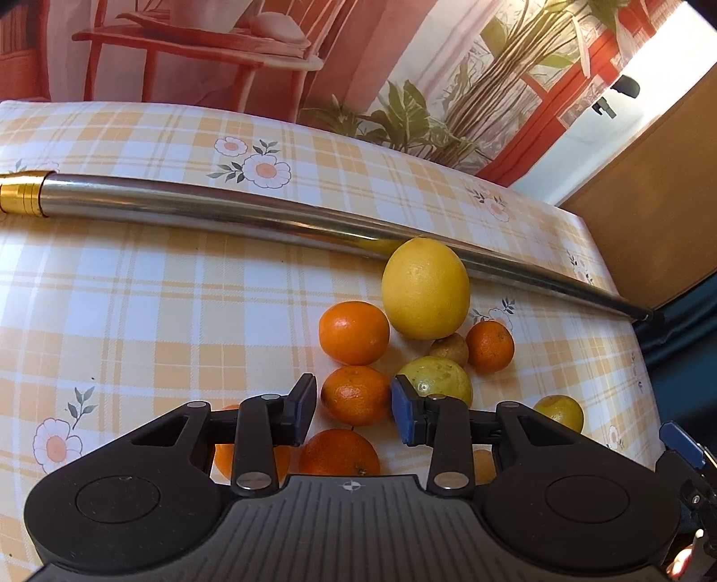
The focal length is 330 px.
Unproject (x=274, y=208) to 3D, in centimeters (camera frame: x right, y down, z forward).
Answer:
(-4.6, -5.6, 19.0)

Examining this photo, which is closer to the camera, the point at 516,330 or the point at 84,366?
the point at 84,366

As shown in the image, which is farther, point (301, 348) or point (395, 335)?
point (395, 335)

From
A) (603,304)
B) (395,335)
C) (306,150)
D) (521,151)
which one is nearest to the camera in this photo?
(395,335)

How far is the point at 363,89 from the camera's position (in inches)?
20.09

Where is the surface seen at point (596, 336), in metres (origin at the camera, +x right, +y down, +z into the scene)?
(0.305, 0.043, 0.338)

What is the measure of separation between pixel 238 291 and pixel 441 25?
0.53 meters

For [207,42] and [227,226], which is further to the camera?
[207,42]

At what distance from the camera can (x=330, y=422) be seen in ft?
0.56

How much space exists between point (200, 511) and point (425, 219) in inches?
11.06

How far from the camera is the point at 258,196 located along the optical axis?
0.19 metres

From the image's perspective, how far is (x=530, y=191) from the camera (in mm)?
708

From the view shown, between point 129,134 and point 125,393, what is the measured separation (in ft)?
0.67

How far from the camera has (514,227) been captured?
1.185ft

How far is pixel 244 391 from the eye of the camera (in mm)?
161

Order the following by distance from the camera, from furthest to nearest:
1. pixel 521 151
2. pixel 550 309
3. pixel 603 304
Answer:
pixel 521 151
pixel 603 304
pixel 550 309

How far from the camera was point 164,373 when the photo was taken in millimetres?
147

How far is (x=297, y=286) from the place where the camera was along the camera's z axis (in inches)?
7.92

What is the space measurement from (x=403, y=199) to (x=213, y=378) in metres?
0.22

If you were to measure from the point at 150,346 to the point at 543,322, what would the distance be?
32.9 centimetres

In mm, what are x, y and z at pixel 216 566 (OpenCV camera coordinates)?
(-21, 41, 36)

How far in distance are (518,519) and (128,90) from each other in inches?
28.52

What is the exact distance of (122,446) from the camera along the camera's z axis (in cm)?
6.1
